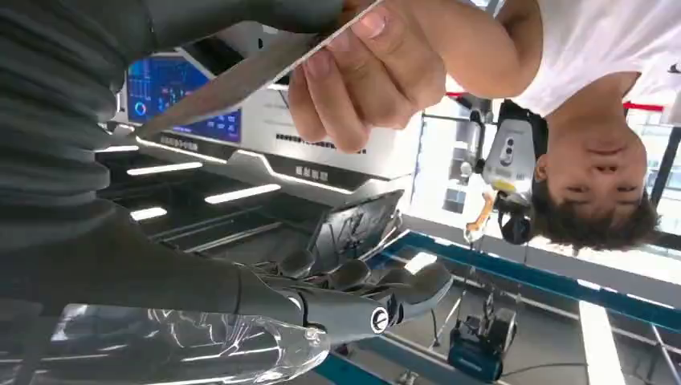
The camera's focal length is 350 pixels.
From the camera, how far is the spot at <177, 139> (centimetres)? Estimated at 643.4 cm.
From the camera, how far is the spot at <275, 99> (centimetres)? Estimated at 566.5 cm.
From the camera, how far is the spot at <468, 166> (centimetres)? Estimated at 200.9 cm.
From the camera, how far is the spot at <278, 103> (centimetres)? Estimated at 566.6 cm.
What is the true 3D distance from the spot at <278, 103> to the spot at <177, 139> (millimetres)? ~2214 mm
